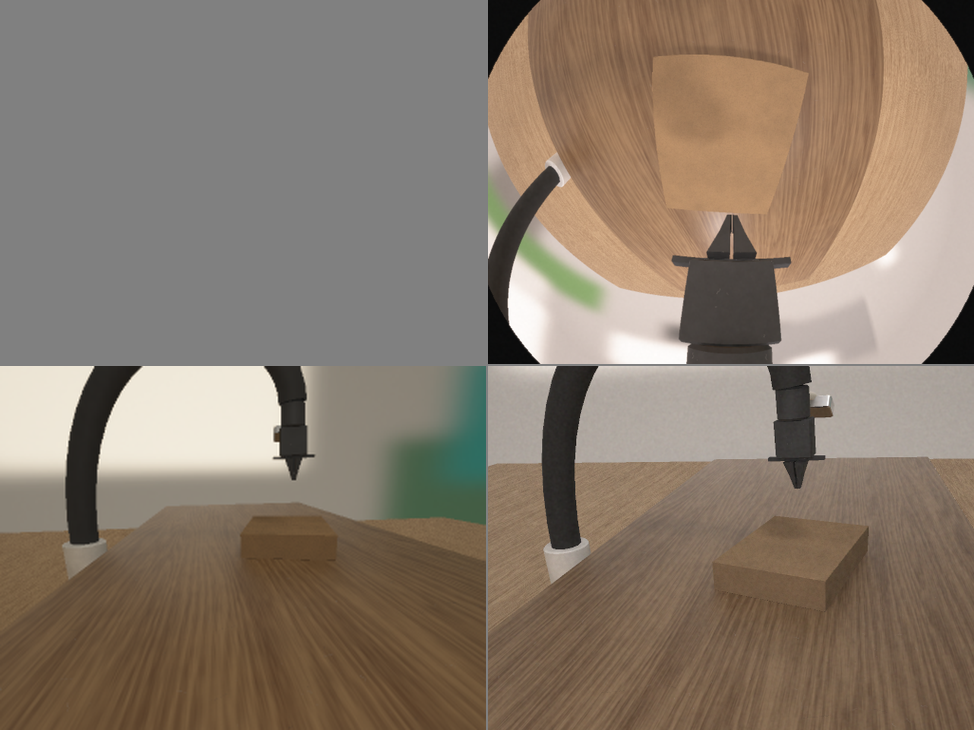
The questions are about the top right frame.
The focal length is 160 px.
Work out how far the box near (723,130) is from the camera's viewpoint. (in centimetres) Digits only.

20.2

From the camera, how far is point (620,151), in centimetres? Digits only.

26.4

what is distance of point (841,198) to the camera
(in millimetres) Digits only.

360

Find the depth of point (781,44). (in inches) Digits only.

6.7

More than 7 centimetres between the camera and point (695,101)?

yes

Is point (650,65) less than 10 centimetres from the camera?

no

